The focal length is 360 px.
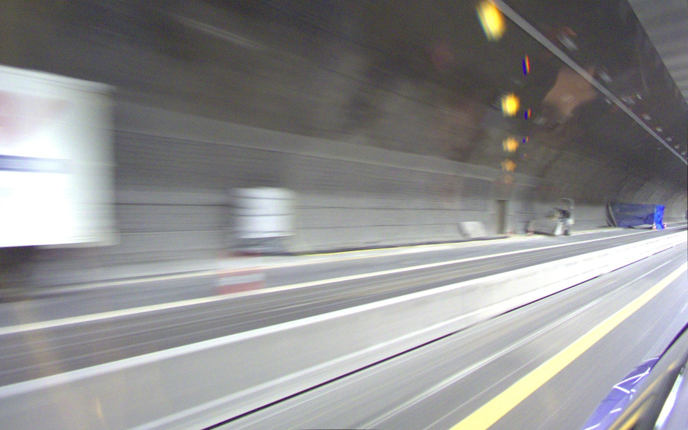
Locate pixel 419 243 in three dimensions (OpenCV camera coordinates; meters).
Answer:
(3.21, 1.24, 14.18)

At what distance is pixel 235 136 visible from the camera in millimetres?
9968

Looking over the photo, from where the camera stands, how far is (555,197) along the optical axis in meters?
26.4

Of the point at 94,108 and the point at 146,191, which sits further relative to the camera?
the point at 146,191

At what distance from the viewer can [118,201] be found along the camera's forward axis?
27.8 ft

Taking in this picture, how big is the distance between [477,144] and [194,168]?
43.3 ft

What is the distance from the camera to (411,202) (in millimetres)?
15654

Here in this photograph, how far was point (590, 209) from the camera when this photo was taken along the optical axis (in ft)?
106

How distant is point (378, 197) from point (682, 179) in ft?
207

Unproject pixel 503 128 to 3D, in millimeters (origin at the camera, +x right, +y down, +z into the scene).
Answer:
(8016, -3859, 17347)

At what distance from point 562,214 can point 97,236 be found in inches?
960

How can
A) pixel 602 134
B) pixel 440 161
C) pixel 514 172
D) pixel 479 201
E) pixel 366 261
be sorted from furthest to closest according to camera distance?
1. pixel 602 134
2. pixel 514 172
3. pixel 479 201
4. pixel 440 161
5. pixel 366 261

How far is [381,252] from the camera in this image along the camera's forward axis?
11975 millimetres

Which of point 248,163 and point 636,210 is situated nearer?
point 248,163

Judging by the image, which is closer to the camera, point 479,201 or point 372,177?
point 372,177

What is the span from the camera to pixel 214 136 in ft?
31.6

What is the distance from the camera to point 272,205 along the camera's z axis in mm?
10058

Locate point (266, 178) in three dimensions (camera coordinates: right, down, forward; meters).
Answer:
(-2.25, -0.97, 11.01)

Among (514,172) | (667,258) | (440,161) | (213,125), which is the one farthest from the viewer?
(514,172)

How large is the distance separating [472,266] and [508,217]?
13893 mm

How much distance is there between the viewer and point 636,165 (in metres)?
34.4

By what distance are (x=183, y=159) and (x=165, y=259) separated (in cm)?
251

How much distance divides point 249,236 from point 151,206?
2509 millimetres
